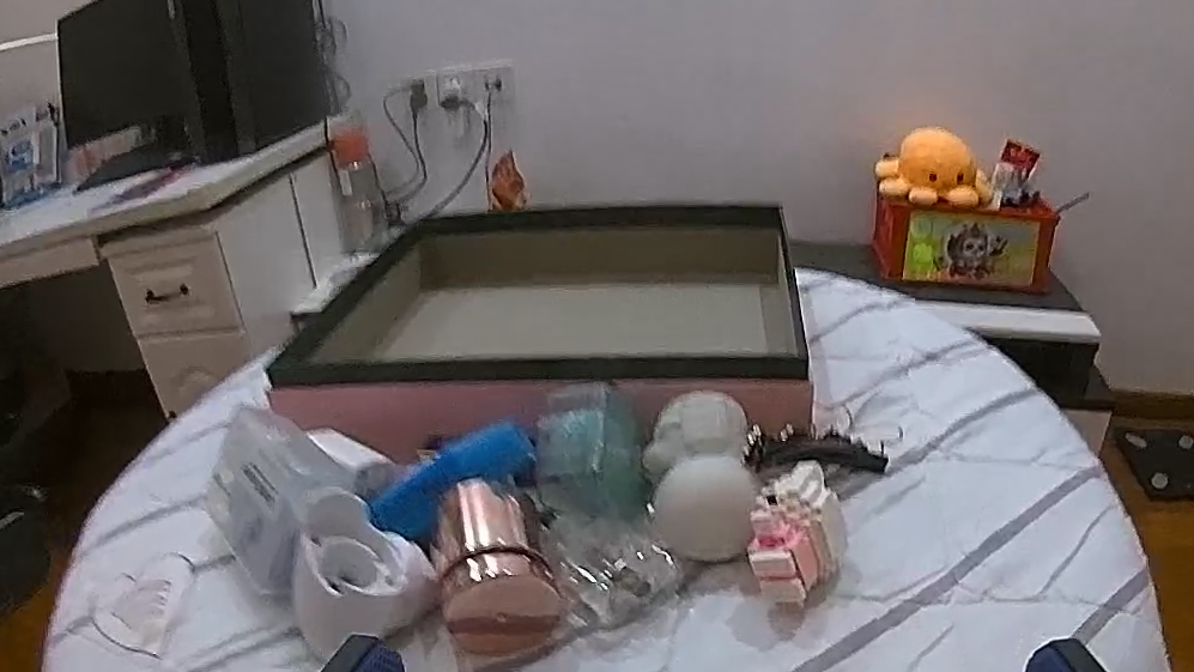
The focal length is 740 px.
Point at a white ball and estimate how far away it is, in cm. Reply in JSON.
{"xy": [707, 500], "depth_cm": 29.5}
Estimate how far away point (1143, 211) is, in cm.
138.5
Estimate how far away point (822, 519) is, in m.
0.281
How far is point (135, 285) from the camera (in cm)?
101.7
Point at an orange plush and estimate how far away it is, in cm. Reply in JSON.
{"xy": [933, 169], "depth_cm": 119.9}
